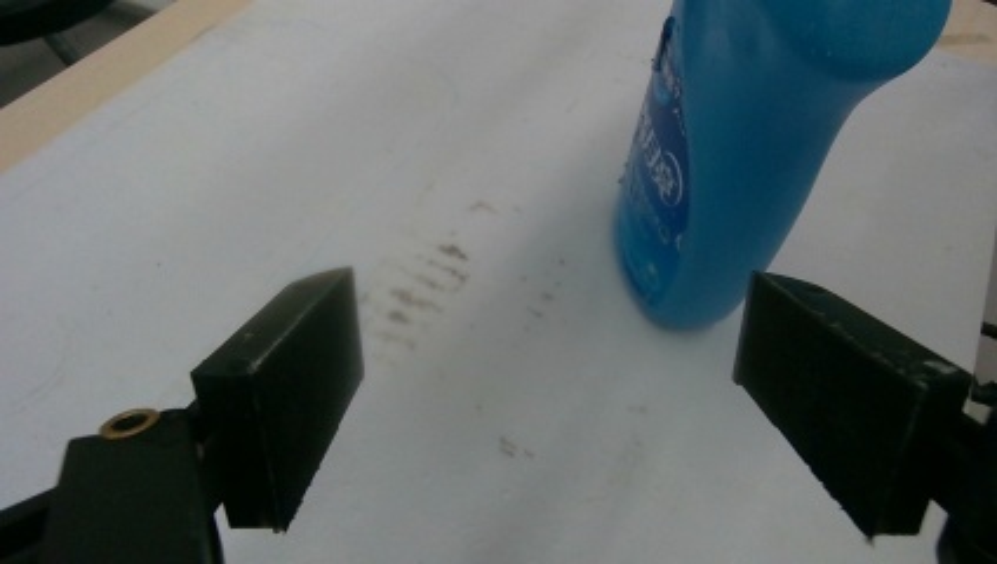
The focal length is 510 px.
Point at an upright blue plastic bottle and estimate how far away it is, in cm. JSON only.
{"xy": [737, 165], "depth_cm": 15.9}
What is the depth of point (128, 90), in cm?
34.0
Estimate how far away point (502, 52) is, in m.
0.35
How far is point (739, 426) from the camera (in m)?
0.22
